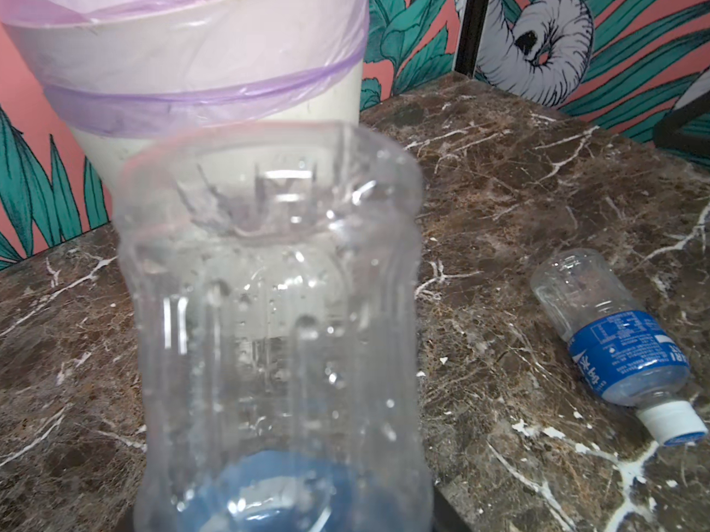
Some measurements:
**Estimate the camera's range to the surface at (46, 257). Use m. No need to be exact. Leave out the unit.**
0.48

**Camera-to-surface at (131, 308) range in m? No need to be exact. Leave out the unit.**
0.42

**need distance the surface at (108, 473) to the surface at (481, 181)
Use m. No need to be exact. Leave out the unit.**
0.56

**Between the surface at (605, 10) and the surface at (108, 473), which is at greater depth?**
surface at (605, 10)

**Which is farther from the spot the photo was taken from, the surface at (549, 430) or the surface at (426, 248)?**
surface at (426, 248)

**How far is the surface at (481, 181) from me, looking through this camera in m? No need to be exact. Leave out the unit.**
0.57

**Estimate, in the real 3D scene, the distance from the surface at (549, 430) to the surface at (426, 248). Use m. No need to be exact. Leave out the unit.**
0.22

